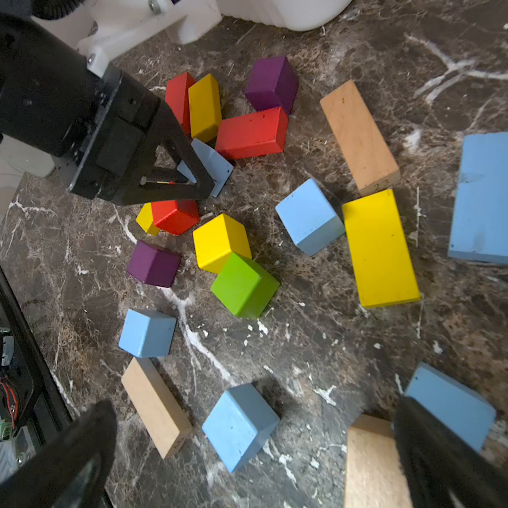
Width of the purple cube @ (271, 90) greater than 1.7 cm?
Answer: Yes
